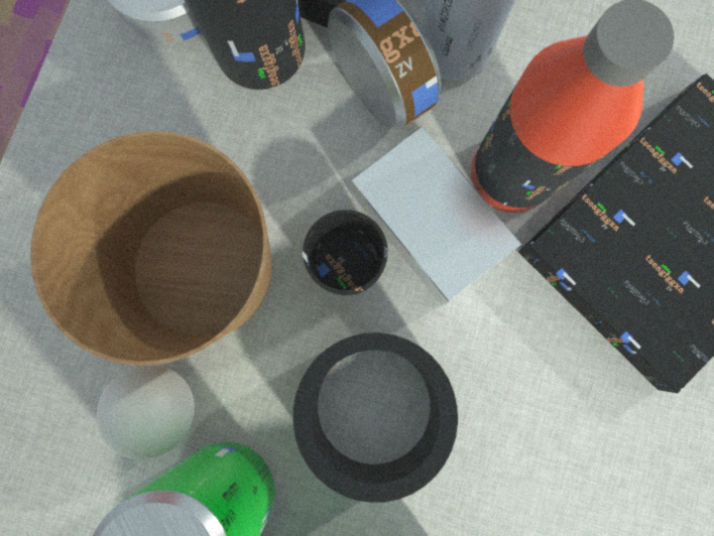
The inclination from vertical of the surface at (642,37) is 90°.
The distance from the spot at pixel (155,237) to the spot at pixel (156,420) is 13 centimeters.
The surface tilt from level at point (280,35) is 90°.
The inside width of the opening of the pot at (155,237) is 12 centimeters.
